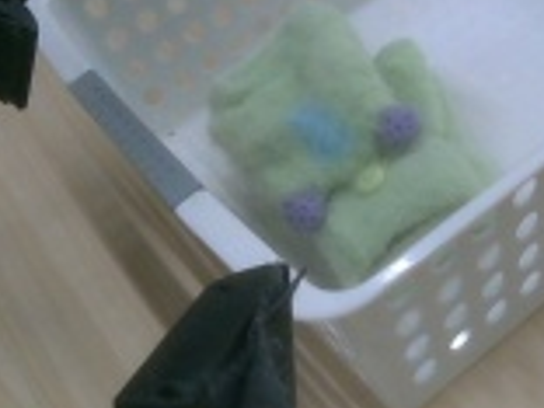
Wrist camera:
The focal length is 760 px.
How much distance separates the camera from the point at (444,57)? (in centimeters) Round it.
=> approximately 35 centimeters
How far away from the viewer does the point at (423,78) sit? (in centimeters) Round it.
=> approximately 29 centimeters
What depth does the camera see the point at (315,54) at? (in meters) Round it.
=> approximately 0.28 meters
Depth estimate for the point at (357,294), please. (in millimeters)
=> approximately 178 millimeters
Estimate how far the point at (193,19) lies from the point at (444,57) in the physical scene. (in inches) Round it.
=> approximately 4 inches
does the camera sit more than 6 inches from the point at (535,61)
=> yep
